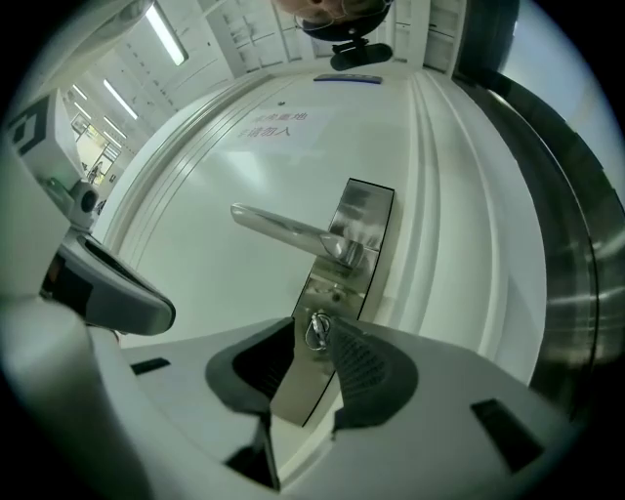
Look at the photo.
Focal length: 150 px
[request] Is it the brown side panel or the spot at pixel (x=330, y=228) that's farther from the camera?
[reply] not visible
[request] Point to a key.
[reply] (x=315, y=330)
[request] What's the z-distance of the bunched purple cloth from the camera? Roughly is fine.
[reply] not in the image
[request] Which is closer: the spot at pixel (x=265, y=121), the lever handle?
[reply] the lever handle
